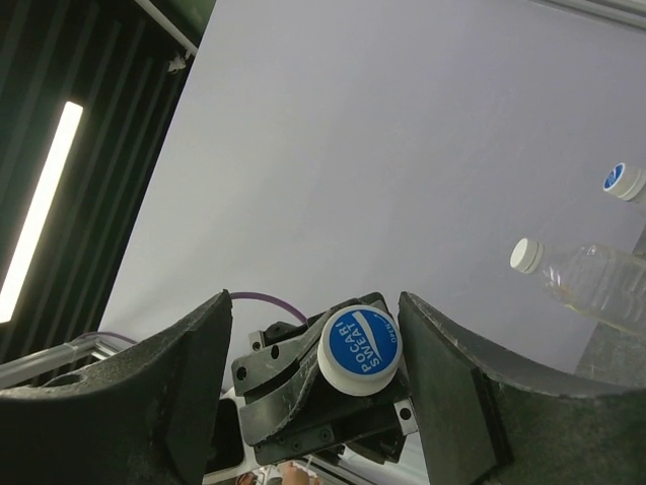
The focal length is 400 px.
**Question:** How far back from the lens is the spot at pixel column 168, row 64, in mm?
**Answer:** 2323 mm

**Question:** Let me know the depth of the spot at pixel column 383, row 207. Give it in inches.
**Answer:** 31.7 in

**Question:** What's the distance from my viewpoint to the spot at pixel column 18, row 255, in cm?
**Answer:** 215.3 cm

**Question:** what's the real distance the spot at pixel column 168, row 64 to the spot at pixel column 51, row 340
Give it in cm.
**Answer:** 189.7 cm

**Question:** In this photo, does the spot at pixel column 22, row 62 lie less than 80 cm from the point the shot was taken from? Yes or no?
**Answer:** No

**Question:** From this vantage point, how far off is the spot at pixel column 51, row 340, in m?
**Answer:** 2.529 m

